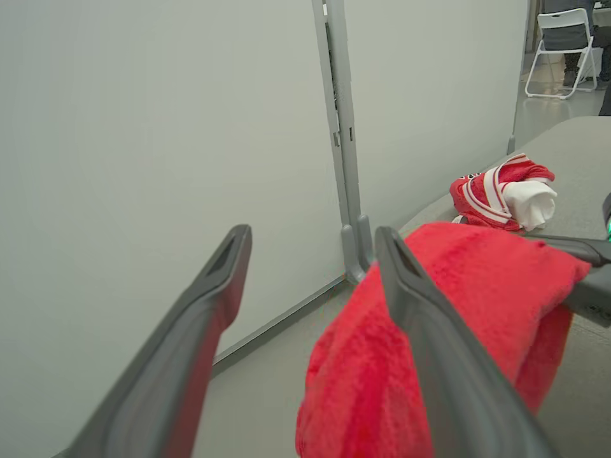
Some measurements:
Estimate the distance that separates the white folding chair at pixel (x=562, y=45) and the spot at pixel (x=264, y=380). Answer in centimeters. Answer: 341.4 cm
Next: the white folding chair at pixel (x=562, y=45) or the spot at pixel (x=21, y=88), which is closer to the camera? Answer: The spot at pixel (x=21, y=88)
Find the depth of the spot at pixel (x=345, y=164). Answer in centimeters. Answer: 82.1 cm
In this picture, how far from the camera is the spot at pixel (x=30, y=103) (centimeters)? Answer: 41.6 cm
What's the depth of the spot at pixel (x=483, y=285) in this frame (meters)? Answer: 0.130 m
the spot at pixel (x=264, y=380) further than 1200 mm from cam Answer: No
